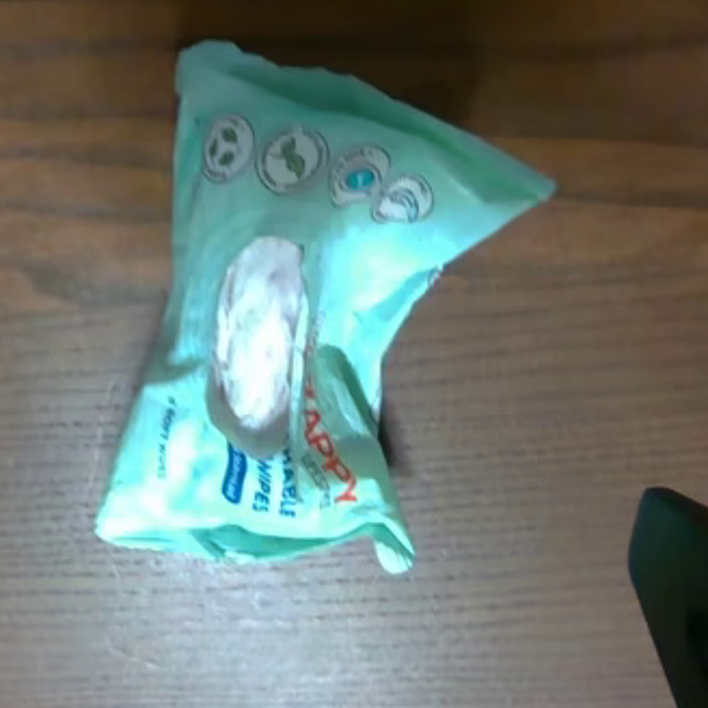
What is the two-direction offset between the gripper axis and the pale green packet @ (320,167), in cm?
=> Right 1.2 centimetres / up 4.1 centimetres.
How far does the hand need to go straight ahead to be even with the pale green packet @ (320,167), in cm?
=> 6.3 centimetres.
